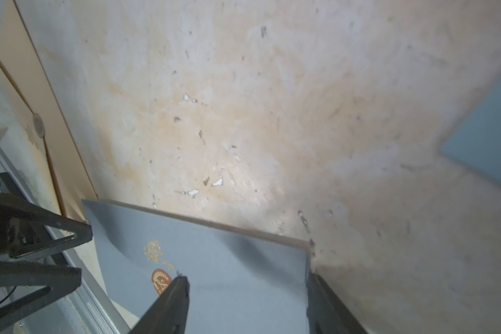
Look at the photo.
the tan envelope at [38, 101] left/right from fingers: 221mm to the left.
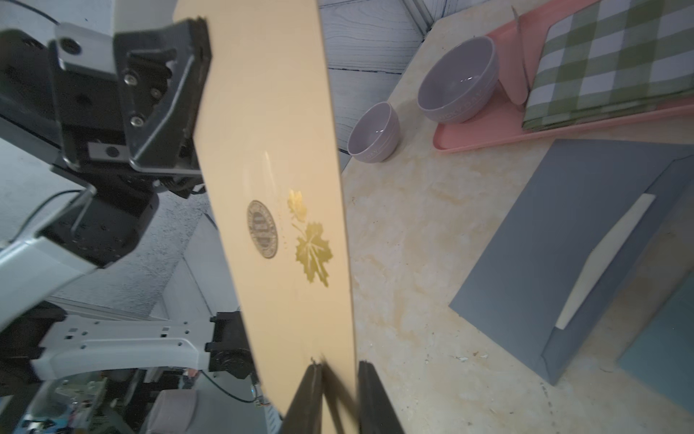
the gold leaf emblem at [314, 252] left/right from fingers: 10mm to the left.
